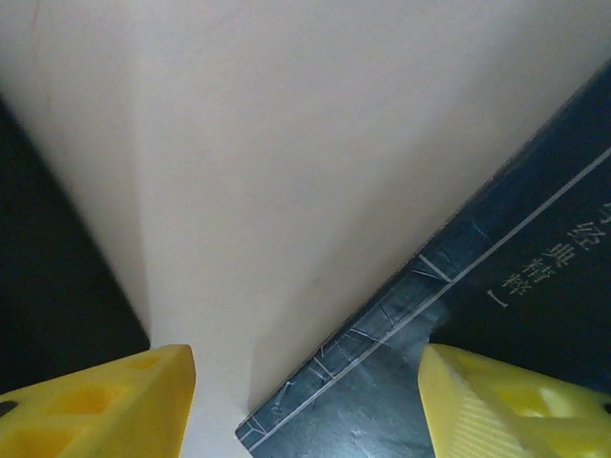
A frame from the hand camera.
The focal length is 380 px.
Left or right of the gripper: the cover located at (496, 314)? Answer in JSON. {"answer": "right"}
